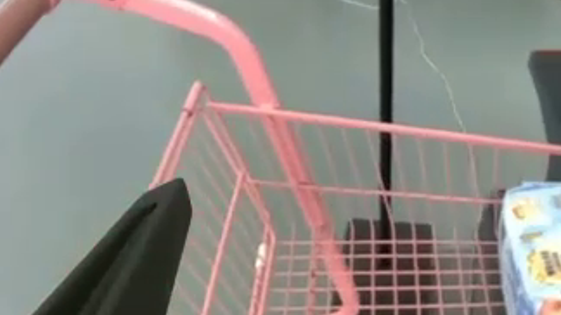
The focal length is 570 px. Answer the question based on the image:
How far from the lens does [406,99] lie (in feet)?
5.766

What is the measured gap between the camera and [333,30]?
208.0 centimetres

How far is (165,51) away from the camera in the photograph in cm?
202.0

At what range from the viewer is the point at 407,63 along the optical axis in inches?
74.37

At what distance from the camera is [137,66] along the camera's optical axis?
6.443ft

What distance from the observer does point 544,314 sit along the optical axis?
0.430m

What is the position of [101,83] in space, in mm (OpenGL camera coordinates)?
(-534, 215, -1900)

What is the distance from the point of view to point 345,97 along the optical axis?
5.896 feet

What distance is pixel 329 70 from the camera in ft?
6.269

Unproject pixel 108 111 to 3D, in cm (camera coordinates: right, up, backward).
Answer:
(-48.9, 12.5, -179.6)

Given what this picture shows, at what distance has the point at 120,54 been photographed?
79.43 inches
